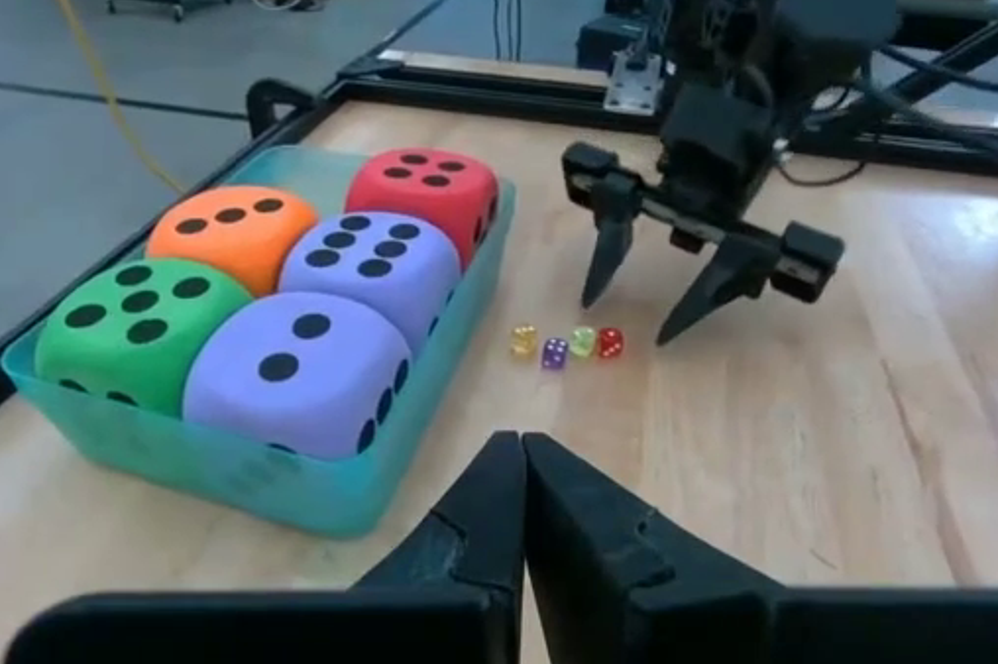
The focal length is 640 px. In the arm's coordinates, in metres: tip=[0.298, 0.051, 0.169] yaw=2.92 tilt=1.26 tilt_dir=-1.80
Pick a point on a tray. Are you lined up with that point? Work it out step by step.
Tray: pixel (238, 472)
Where the gripper would land if lowered vertically: below the image
Offset right in the image: about -0.101 m
Offset up in the image: about 0.103 m
Image right, in the arm's axes = (cos(yaw), sin(yaw)) = (cos(2.92), sin(2.92)) = (-0.976, 0.220)
Image up, in the arm's axes = (-sin(yaw), cos(yaw)) = (-0.220, -0.976)
Move = offset right * image right + offset up * image up = -0.101 * (-0.976, 0.220) + 0.103 * (-0.220, -0.976) = (0.076, -0.123) m
New position = tip + move = (0.298, 0.051) + (0.076, -0.123) = (0.374, -0.072) m
Distance to move = sqrt(0.076^2 + (-0.123)^2) = 0.145 m
Lined up (within 0.02 m)? 0.145 >= 0.02, so no
